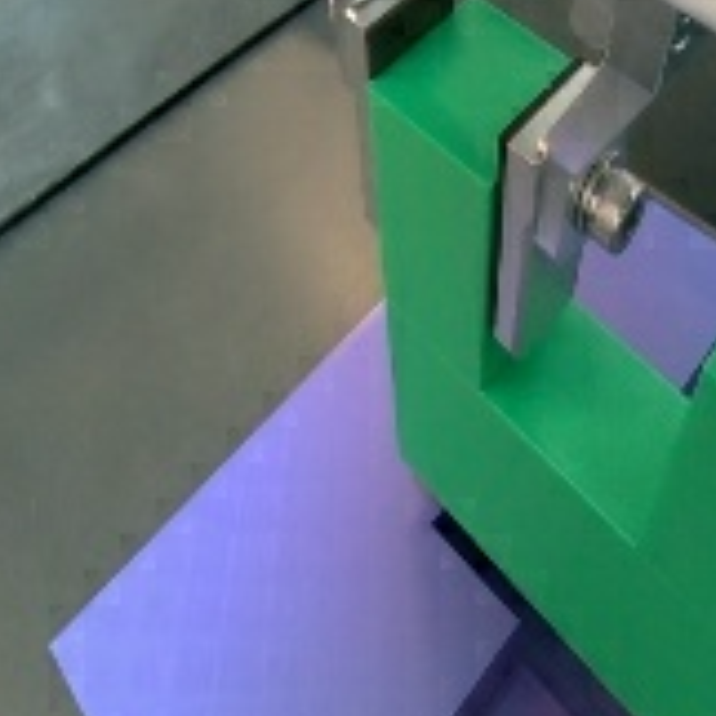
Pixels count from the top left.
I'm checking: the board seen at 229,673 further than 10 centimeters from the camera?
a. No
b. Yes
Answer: b
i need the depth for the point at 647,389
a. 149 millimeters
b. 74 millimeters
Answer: a
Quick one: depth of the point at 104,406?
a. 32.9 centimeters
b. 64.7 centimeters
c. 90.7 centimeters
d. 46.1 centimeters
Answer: a
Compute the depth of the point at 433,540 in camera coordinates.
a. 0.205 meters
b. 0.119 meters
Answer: a
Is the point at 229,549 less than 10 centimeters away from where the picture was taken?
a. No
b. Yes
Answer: a
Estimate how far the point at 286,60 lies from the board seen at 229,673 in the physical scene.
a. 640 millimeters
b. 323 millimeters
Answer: b
